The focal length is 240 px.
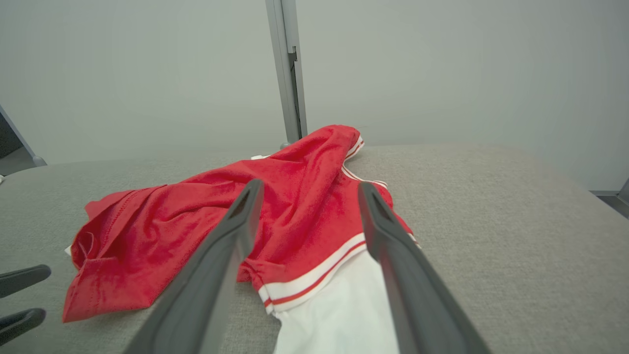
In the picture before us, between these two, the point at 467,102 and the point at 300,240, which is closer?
the point at 300,240

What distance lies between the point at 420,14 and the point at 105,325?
70.2cm

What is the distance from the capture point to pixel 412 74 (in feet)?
1.919

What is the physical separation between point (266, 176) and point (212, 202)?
0.070 m

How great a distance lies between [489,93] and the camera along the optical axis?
0.587 meters

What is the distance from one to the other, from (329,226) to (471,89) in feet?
1.893

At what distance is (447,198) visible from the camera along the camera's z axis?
0.900 feet

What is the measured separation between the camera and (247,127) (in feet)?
2.307

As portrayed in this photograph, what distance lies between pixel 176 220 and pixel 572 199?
16.97 inches

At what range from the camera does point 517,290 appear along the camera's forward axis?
17.9 cm

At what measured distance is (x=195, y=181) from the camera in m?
0.278

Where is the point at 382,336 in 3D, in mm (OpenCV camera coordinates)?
(46, 109, 159)

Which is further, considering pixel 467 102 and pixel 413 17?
pixel 467 102

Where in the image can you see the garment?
(295,206)

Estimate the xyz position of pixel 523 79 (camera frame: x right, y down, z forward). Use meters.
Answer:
(0.506, -0.229, 0.559)

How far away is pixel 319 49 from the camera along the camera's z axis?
22.67 inches

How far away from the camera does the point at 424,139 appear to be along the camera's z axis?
670 millimetres

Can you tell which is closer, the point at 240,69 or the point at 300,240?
the point at 300,240
